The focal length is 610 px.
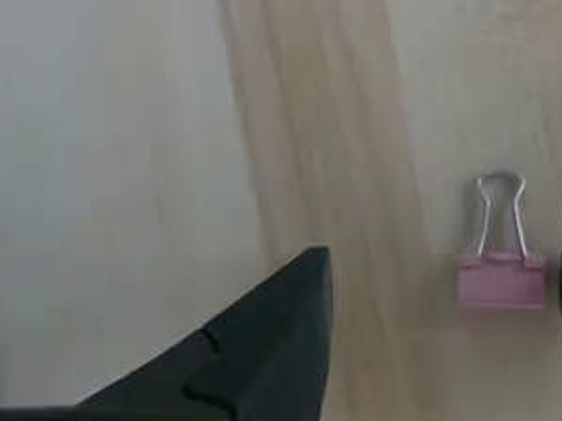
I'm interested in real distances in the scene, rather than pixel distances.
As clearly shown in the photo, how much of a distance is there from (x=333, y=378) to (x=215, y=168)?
0.05 meters

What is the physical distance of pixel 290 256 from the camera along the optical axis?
0.12 metres

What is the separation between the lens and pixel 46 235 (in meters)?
0.14

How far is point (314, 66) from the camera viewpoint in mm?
118

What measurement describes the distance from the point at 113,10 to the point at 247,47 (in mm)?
30

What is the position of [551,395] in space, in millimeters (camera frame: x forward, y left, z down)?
(104, -48, 33)

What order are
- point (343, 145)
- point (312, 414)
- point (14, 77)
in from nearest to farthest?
point (312, 414), point (343, 145), point (14, 77)

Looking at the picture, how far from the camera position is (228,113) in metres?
0.12

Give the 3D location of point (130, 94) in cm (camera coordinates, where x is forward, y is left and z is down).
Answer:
(13.0, 2.9, -2.3)

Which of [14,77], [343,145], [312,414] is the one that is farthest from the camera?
[14,77]

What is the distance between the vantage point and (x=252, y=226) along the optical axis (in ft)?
0.40

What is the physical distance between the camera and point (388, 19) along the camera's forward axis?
11.4 centimetres

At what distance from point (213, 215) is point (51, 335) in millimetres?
41

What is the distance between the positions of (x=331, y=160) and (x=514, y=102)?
0.04 metres

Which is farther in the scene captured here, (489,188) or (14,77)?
(14,77)

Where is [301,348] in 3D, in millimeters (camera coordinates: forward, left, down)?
(80, -3, 18)

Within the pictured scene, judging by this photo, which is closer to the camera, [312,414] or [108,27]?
[312,414]

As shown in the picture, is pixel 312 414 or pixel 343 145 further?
pixel 343 145

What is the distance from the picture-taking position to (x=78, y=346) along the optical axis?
132 millimetres

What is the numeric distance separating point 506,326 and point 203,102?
0.07 meters

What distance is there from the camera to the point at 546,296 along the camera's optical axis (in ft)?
0.34

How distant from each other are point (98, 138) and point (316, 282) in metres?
0.06

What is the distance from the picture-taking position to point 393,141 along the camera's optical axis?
4.45 inches
